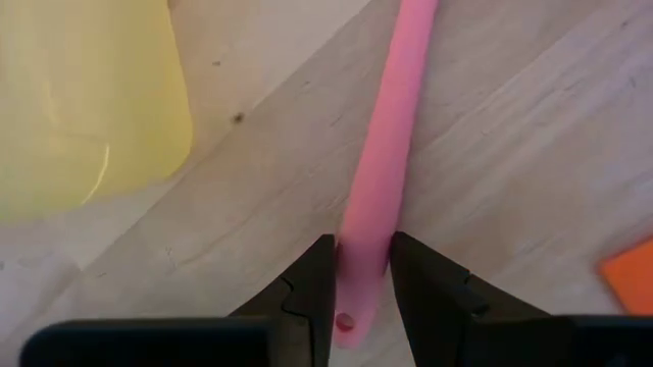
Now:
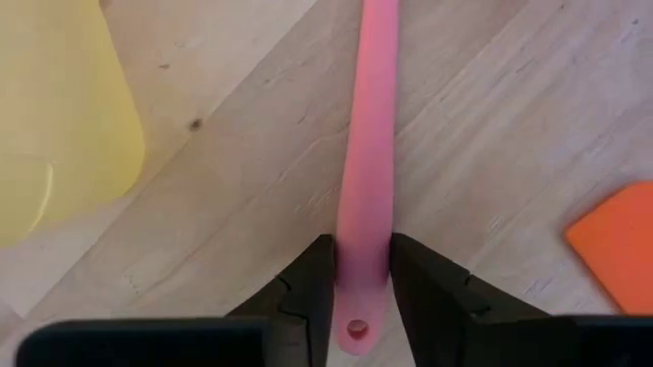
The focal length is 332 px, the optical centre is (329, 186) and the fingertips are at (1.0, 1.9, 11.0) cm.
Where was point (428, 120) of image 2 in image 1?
[461, 133]
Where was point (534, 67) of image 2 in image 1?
[585, 86]
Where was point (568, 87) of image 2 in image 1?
[627, 109]
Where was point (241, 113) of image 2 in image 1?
[280, 111]
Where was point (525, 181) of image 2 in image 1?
[562, 206]
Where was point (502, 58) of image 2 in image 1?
[550, 75]
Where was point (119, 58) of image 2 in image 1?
[180, 54]
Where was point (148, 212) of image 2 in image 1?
[190, 194]
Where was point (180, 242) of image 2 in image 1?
[213, 225]
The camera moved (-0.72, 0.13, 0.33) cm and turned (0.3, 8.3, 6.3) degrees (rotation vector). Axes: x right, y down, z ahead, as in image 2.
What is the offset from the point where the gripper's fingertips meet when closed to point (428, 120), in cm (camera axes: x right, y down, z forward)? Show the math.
Same point in image 1: (461, 133)
Lens distortion: small
With the camera's turn undone = (461, 133) rotated by (-0.3, -8.3, -6.3) degrees = (402, 126)
Shift in x = 402 - 428 = -26 px
Pixels from centre = 402 - 329 = 73 px
Depth = (focal length * move right - pixels from centre * move ahead) / shift = (332 * (-0.72) - 73 * 0.33) / (-26) = (-239.04 - 24.09) / (-26) = -263.13 / (-26) = 10.1 cm
Right of the camera = (x - centre x) * depth / focal length = (428 - 329) * 10.1 / 332 = 3.0 cm
Down from the camera = (y - centre y) * depth / focal length = (120 - 186) * 10.1 / 332 = -2.0 cm
Offset = (right, down, depth) - fingertips = (3.0, -2.0, 10.1) - (1.0, 1.9, 11.0) = (2.0, -3.9, -0.9) cm
Between the fingers? no
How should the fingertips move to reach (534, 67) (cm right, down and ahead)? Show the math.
Same point in image 1: (585, 86)
Lens distortion: small
With the camera's turn undone = (585, 86) rotated by (-0.3, -8.3, -6.3) degrees = (505, 74)
Shift in x = 505 - 534 = -29 px
Pixels from centre = 505 - 329 = 176 px
Depth = (focal length * move right - pixels from centre * move ahead) / shift = (332 * (-0.72) - 176 * 0.33) / (-29) = (-239.04 - 58.08) / (-29) = -297.12 / (-29) = 10.2 cm
Right of the camera = (x - centre x) * depth / focal length = (534 - 329) * 10.2 / 332 = 6.3 cm
Down from the camera = (y - centre y) * depth / focal length = (67 - 186) * 10.2 / 332 = -3.7 cm
Offset = (right, down, depth) - fingertips = (6.3, -3.7, 10.2) - (1.0, 1.9, 11.0) = (5.3, -5.6, -0.8) cm
Between the fingers? no
